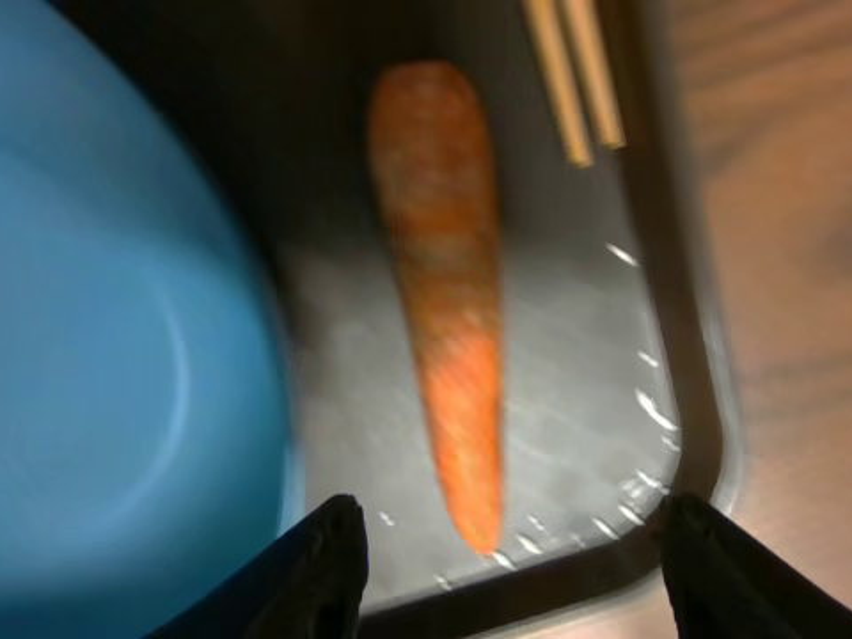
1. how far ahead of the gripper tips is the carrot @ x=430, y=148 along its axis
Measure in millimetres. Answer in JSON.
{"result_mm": 69}
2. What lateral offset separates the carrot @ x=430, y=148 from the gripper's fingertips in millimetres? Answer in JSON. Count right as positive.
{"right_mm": -18}
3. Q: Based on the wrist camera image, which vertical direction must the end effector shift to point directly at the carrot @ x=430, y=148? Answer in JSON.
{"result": "up"}
